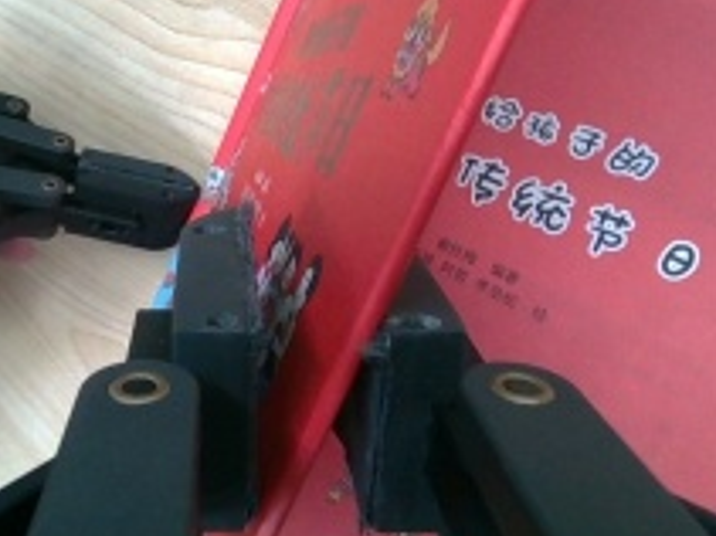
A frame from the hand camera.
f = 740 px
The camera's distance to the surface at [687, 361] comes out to 0.193 m.
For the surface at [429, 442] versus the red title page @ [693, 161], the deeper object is the red title page @ [693, 161].
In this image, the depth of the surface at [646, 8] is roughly 0.197 m.
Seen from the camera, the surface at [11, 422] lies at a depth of 0.281 m.
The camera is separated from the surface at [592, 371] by 0.201 m.
